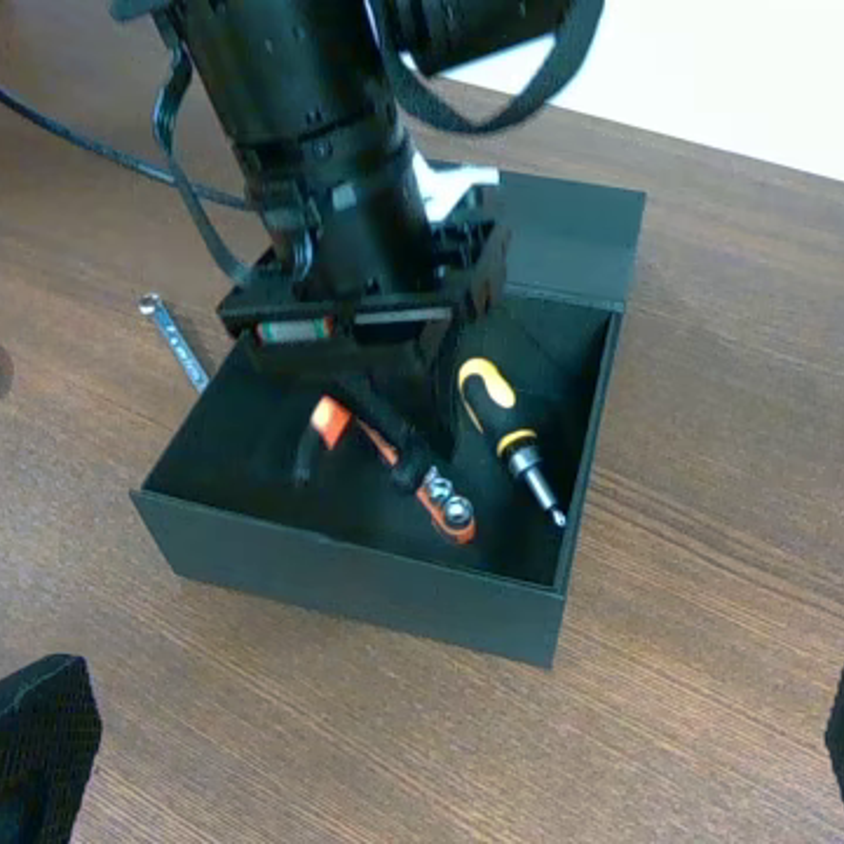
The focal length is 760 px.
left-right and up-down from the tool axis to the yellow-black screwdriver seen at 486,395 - right by 1 cm, down by 10 cm
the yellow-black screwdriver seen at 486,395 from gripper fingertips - 36 cm
